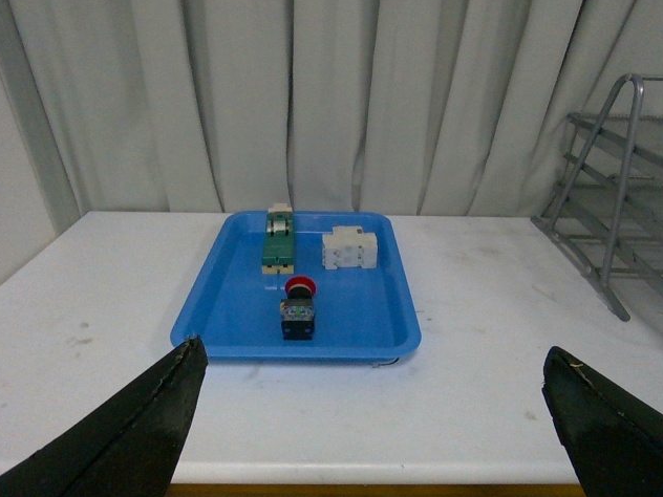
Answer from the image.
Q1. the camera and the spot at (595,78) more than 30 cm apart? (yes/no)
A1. yes

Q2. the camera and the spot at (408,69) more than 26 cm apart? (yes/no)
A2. yes

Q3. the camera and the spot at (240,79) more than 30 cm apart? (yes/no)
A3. yes

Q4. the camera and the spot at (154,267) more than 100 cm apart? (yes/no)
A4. no

